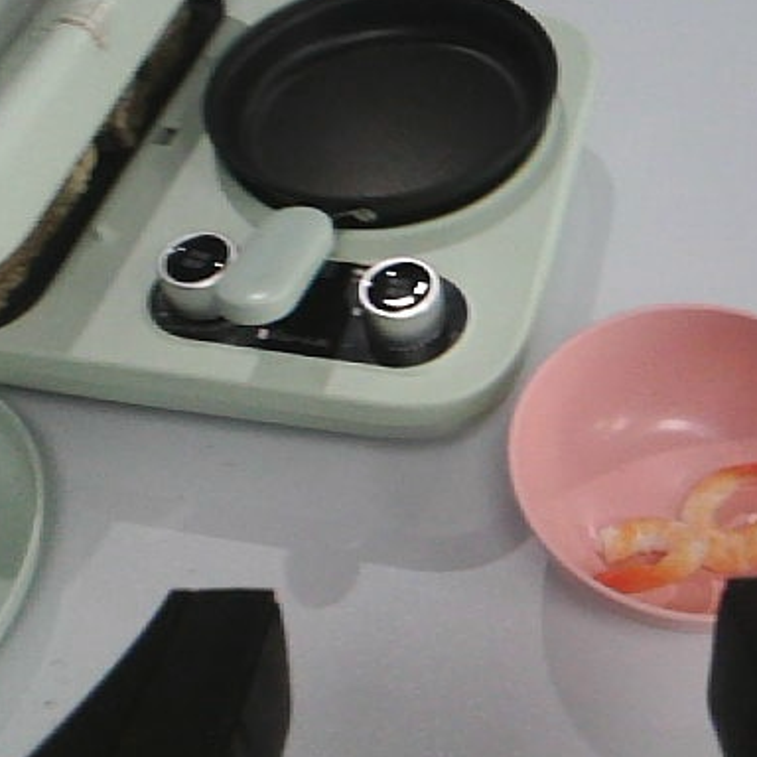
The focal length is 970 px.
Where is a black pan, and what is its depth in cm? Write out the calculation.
Pixel: (375, 103)
Edges: (205, 109), (552, 96)
Span in pixels = sqrt((552 - 205)^2 + (109 - 96)^2) = 347 px
Physical span ≈ 15.9 cm
Distance = focal length * physical span / span in pixels = 970 * 15.9 / 347 = 44.4 cm
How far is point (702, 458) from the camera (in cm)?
39.2
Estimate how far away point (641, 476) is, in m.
0.390
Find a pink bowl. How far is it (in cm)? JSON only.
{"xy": [665, 395], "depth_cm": 39.3}
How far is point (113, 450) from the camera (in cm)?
43.2
